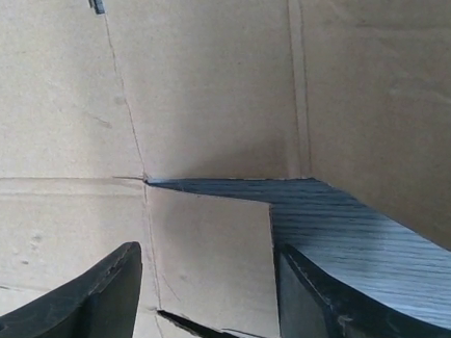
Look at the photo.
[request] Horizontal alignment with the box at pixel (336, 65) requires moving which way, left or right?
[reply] Right, as far as I can tell.
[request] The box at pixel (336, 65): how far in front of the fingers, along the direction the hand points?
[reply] About 0.024 metres, forward only.
